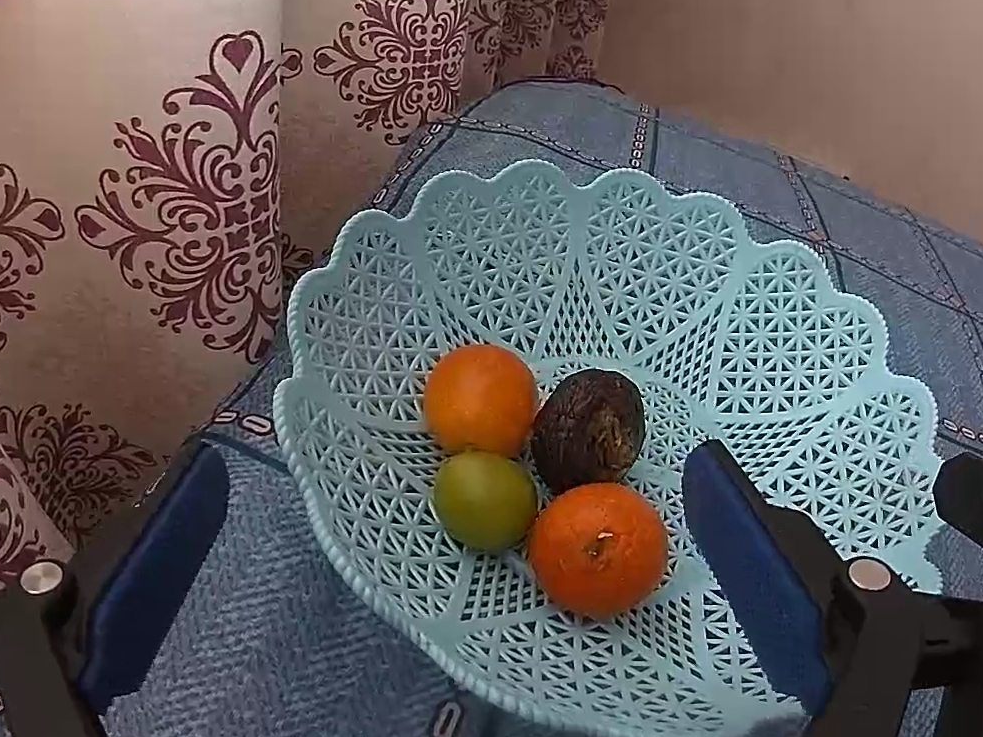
[request] how far between the light blue lattice basket at (758, 318) and the green fruit at (487, 500)
[reply] Approximately 0.145 meters.
[request] Teleop here, how wide is the green fruit at (487, 500) so I can set the jaws?
[reply] Approximately 0.030 meters.
[request] So how far is the dark wrinkled fruit at (588, 432) from the patterned curtain at (59, 185)?
[reply] Approximately 0.210 meters.
[request] distance camera the patterned curtain at (59, 185)
[reply] Approximately 0.201 meters.
[request] Estimate the distance from the camera to the light blue lattice basket at (758, 318).
[reply] Approximately 0.233 meters.
